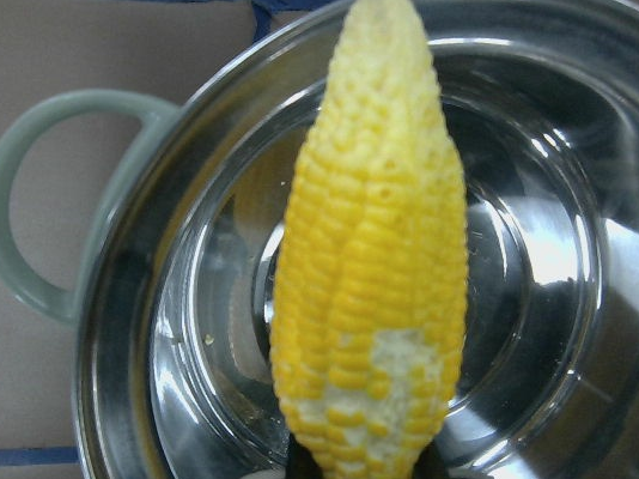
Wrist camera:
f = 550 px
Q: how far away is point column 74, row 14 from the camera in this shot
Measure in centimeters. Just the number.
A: 25.7
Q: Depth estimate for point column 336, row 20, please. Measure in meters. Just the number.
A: 0.162
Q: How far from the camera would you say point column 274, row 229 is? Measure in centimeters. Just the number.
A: 24.0
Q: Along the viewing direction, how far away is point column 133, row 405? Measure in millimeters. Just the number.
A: 172
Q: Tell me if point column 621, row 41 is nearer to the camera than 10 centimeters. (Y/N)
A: N.
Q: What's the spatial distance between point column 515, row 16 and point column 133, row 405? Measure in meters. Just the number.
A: 0.164
